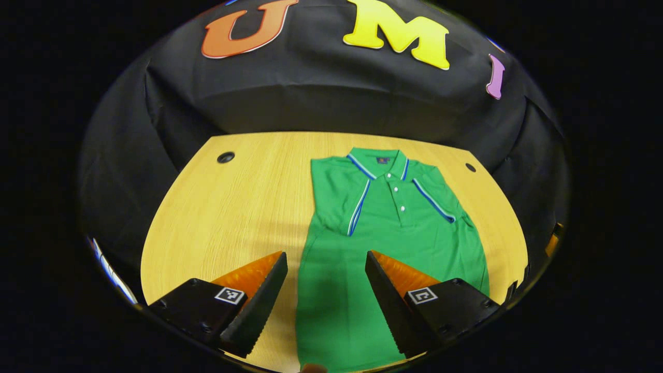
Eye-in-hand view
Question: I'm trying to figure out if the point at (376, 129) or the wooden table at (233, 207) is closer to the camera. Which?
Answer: the wooden table at (233, 207)

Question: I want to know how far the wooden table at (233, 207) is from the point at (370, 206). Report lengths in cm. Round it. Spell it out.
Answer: twenty-six centimetres

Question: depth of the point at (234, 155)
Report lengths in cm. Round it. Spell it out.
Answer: thirty-nine centimetres

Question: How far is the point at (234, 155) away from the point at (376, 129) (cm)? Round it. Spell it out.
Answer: forty-three centimetres

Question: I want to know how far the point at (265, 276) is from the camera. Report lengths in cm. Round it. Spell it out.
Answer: ten centimetres

